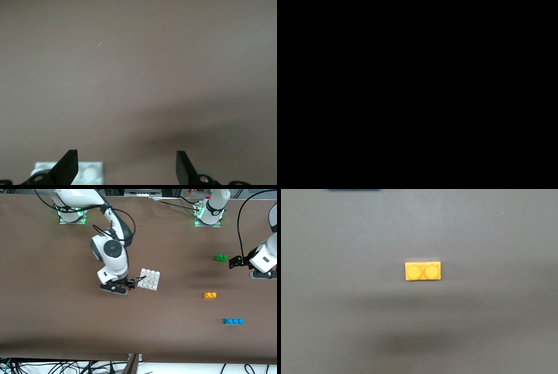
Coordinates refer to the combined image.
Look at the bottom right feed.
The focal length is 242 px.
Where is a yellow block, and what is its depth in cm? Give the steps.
Location: (423, 271)
Edge pixels: (405, 271), (440, 270)
Size in pixels = √((440 − 405)² + (271 − 270)²) = 35 px
Actual size ≈ 6.2 cm
Distance from the camera = focal length × actual size / size in pixels = 242 × 6.2 / 35 = 42.9 cm
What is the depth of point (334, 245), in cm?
44.7
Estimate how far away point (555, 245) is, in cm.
45.8
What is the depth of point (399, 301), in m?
0.47
